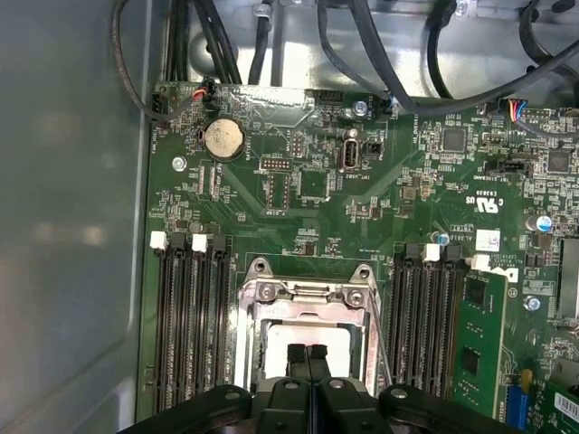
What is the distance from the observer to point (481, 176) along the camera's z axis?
7.56 inches

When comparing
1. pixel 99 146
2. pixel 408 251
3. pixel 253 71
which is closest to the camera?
pixel 99 146

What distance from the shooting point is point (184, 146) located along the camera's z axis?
0.627 ft

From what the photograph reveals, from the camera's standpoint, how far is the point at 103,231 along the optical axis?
0.504ft

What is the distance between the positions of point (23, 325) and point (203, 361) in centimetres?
10.0

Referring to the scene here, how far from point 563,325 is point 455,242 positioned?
0.245 ft

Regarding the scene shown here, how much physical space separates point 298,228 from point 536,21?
0.184m

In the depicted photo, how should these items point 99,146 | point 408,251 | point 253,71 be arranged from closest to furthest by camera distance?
point 99,146 → point 408,251 → point 253,71

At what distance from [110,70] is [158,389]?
6.27 inches

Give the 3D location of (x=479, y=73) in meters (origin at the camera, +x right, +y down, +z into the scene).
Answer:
(0.110, -0.085, 0.204)

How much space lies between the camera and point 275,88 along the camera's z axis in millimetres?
191

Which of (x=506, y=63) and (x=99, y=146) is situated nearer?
(x=99, y=146)

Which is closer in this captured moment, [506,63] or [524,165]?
[524,165]

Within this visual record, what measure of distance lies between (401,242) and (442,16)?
0.127 meters

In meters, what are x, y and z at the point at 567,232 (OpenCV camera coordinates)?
(0.152, 0.006, 0.193)

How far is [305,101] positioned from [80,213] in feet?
0.397

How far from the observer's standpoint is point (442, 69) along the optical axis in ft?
0.665

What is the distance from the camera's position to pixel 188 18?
20.5cm

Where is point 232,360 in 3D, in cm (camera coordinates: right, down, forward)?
(-3.0, 7.5, 19.2)

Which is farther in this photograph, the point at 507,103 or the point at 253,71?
the point at 253,71

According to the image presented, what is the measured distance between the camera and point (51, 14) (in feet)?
0.361

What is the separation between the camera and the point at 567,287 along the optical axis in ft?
0.617

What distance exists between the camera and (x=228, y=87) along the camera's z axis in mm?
191
